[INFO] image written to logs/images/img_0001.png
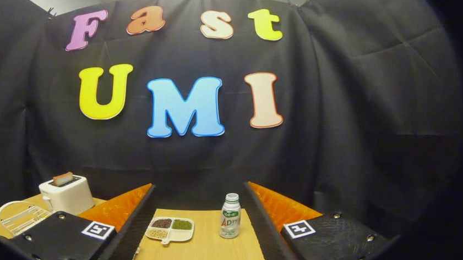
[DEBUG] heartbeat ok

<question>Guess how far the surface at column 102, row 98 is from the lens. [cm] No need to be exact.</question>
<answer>around 67 centimeters</answer>
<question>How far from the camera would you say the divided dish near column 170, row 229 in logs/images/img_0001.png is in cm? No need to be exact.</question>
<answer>around 50 centimeters</answer>
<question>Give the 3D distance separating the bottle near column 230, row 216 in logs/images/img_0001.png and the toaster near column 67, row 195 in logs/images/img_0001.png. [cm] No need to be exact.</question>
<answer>around 55 centimeters</answer>
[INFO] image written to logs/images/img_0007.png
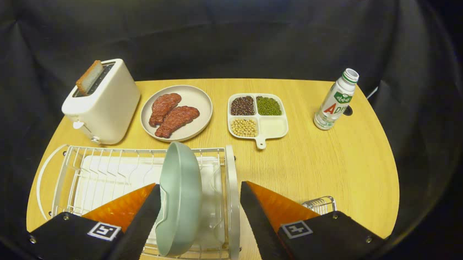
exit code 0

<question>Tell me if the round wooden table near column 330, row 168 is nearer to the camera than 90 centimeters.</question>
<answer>yes</answer>
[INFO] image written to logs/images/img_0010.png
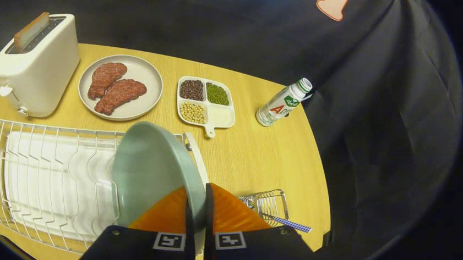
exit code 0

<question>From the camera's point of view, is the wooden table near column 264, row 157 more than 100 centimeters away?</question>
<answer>no</answer>
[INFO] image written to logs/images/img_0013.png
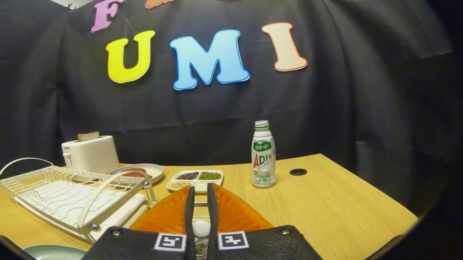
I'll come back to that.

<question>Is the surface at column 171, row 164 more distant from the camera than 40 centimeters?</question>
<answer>yes</answer>
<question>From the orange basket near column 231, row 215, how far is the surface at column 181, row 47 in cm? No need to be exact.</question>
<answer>around 83 centimeters</answer>
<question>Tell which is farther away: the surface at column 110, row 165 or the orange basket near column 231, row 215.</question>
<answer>the surface at column 110, row 165</answer>
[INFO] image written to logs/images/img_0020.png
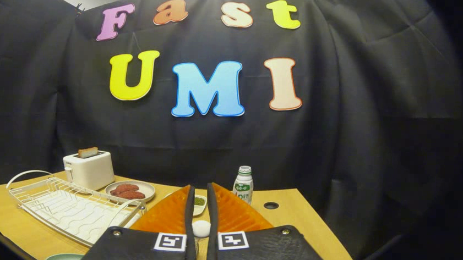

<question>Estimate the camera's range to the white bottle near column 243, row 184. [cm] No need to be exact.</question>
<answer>around 49 centimeters</answer>
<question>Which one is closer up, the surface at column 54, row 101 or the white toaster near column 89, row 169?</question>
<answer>the white toaster near column 89, row 169</answer>
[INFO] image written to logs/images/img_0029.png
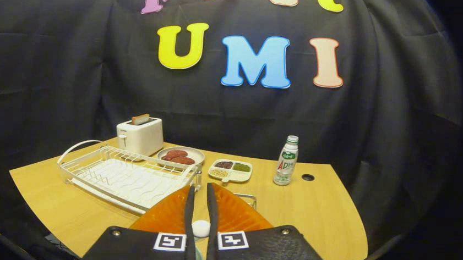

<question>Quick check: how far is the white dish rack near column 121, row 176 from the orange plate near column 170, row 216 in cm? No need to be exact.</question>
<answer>around 55 centimeters</answer>
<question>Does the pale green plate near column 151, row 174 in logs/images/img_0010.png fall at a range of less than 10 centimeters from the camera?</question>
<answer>no</answer>
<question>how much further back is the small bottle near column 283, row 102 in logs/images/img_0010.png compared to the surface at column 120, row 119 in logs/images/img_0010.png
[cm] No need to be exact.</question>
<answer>around 13 centimeters</answer>
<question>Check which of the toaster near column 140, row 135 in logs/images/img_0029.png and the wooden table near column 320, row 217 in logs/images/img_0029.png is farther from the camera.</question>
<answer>the toaster</answer>
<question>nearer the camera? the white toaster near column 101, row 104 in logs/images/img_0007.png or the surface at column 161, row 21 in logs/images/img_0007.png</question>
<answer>the white toaster near column 101, row 104 in logs/images/img_0007.png</answer>
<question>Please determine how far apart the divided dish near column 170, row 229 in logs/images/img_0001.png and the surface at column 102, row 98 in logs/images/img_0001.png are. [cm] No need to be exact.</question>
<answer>around 71 centimeters</answer>
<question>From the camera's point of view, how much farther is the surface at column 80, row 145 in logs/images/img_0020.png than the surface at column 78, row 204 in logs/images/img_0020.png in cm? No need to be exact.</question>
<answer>around 40 centimeters</answer>
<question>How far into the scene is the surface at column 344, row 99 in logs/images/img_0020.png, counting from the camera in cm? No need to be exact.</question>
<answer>around 75 centimeters</answer>
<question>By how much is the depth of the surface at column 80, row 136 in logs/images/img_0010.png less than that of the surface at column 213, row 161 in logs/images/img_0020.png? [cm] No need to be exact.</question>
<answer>57 centimeters</answer>
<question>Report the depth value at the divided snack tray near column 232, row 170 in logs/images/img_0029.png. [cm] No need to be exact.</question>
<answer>around 66 centimeters</answer>
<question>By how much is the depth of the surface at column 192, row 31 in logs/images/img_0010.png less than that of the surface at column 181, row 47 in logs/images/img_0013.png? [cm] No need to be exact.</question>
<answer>23 centimeters</answer>
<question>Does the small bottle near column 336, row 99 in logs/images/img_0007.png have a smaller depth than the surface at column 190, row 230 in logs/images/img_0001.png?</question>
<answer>yes</answer>
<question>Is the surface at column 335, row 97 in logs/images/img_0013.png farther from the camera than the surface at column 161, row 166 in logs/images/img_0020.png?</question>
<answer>no</answer>
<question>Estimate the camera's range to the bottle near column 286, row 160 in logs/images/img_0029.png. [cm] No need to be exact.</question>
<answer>around 56 centimeters</answer>
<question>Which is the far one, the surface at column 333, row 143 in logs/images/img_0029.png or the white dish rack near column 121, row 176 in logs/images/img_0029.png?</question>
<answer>the surface at column 333, row 143 in logs/images/img_0029.png</answer>
